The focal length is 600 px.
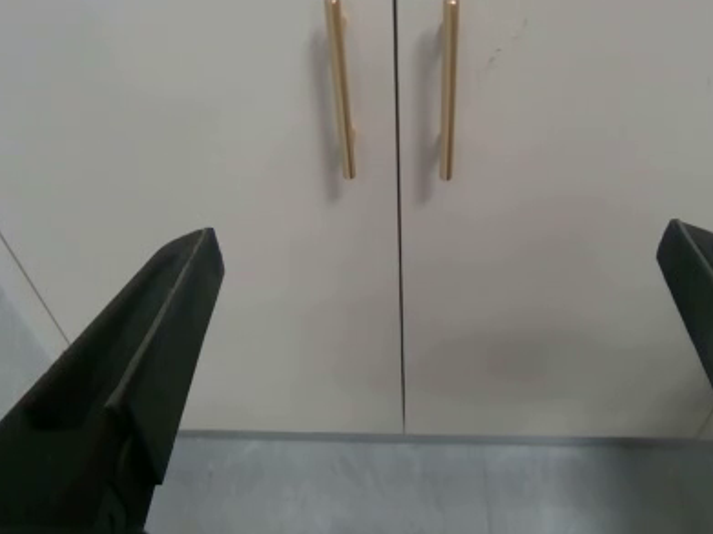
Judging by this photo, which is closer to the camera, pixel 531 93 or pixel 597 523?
pixel 531 93

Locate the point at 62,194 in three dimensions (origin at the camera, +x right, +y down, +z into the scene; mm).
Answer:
(-266, -66, 551)

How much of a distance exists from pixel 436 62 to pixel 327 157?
0.403 feet

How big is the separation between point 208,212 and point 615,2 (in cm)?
37.5

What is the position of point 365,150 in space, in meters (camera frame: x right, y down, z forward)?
(0.007, -0.097, 0.491)

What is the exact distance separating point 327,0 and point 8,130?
0.995 feet

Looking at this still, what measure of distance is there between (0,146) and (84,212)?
85 mm

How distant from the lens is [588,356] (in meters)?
0.66

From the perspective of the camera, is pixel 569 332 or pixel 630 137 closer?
pixel 630 137

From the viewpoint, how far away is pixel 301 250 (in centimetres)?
57.7

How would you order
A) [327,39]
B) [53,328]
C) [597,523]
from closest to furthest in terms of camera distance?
[327,39] < [53,328] < [597,523]

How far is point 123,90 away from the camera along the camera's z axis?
1.542 feet

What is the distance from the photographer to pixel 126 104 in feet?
1.57

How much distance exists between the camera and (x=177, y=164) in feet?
1.69

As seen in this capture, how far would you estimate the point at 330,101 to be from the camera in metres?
0.46

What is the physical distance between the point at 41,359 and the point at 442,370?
48.0 centimetres

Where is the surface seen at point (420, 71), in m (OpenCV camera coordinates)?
(0.047, -0.145, 0.436)

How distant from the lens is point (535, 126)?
0.46 meters

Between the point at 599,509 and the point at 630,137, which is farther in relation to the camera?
the point at 599,509

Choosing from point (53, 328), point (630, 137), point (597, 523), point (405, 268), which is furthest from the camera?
point (597, 523)

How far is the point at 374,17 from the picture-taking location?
16.17 inches

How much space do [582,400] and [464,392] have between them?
15.0 centimetres

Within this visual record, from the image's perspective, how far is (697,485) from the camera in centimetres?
82.4
